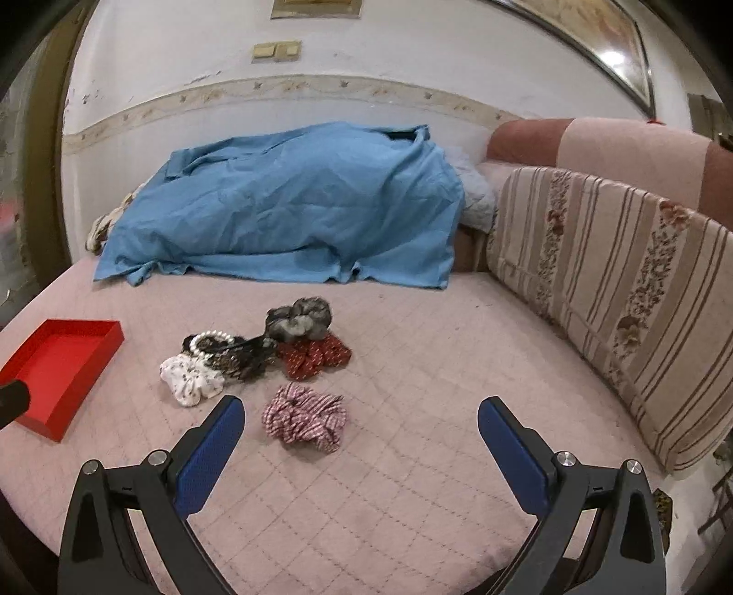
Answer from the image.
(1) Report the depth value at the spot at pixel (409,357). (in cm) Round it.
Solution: About 40 cm.
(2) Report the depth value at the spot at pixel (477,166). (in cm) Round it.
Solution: About 83 cm.
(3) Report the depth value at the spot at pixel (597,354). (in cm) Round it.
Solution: About 36 cm.
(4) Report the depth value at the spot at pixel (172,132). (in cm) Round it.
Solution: About 69 cm.
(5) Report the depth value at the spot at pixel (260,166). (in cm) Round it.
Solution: About 66 cm.
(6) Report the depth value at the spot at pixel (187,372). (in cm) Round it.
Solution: About 28 cm.
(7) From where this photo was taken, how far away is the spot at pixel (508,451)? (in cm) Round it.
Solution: About 8 cm.
